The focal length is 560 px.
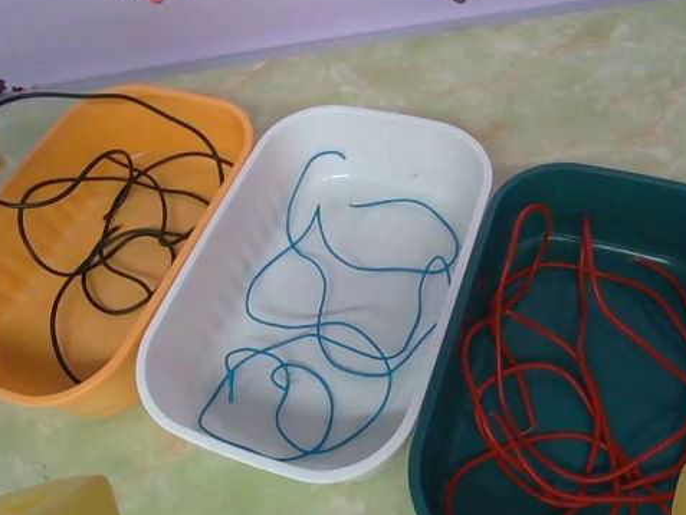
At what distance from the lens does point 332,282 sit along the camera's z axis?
0.398 meters

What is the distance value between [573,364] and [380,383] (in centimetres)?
12.0

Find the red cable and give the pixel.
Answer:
(596, 407)

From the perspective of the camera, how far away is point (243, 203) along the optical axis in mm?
385

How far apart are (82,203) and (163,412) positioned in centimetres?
23.3

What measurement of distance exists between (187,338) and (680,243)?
0.319 meters

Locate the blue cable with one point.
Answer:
(338, 344)

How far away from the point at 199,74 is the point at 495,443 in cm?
43.6

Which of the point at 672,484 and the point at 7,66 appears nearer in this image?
the point at 672,484

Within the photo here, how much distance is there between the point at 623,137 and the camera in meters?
0.430

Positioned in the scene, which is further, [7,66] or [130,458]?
[7,66]

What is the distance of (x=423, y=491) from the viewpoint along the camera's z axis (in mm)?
257

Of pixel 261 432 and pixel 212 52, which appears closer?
pixel 261 432

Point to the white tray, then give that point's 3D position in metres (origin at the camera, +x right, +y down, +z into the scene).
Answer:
(394,161), at (0.039, -0.071, 0.420)

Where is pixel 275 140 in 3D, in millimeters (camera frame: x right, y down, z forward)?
(-47, -82, 403)

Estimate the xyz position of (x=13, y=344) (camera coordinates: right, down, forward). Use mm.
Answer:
(-233, 62, 410)

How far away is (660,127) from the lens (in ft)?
1.412

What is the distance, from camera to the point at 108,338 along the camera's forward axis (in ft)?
1.320

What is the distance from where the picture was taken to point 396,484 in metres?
0.320

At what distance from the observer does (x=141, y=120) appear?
1.527 feet
